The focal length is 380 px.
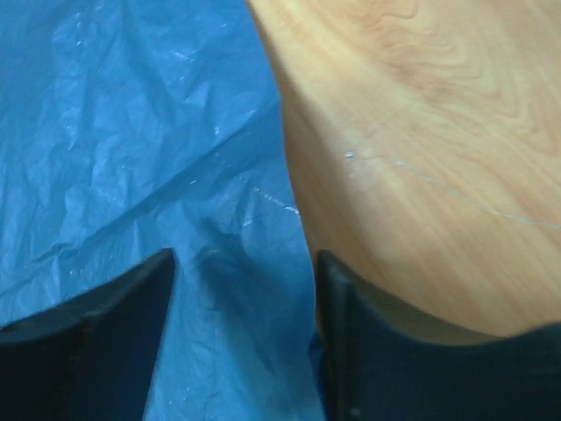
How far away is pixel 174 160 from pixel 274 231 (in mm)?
68

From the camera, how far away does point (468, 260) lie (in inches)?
5.16

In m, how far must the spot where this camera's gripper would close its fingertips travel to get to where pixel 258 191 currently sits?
0.028

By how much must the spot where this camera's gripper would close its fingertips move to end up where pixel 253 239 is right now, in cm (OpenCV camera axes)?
(0.4, -0.7, 0.4)

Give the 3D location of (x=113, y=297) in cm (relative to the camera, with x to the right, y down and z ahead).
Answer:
(-4.1, 2.1, 9.0)

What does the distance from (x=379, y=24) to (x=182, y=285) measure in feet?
0.445

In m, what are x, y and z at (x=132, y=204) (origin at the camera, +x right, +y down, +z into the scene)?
(-0.083, -0.003, 0.206)

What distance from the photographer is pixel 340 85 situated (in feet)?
0.487

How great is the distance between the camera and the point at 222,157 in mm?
166

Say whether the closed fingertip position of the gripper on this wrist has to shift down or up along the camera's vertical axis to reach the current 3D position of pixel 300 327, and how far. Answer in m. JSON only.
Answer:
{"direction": "down", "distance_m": 0.026}

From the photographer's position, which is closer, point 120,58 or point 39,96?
point 120,58

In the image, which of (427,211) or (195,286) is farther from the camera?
(195,286)

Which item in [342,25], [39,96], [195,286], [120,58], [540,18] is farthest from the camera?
[39,96]

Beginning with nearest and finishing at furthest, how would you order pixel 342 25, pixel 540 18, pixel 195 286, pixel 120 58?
1. pixel 540 18
2. pixel 342 25
3. pixel 195 286
4. pixel 120 58

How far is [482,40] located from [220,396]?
0.171 meters

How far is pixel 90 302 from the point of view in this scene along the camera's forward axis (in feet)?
0.289

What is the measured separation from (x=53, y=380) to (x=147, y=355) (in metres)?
0.052

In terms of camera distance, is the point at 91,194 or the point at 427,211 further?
the point at 91,194

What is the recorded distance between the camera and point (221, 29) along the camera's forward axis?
0.564 feet

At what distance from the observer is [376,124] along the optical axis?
0.469 ft

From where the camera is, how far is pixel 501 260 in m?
0.126

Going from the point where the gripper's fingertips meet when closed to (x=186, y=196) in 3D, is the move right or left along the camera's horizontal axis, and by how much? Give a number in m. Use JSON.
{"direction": "left", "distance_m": 0.030}

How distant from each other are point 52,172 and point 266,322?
0.183m

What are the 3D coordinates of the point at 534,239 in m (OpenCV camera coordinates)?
(0.079, 0.009, 0.121)

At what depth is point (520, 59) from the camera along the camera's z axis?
0.122m

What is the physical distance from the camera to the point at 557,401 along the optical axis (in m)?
0.034

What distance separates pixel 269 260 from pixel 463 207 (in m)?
0.072
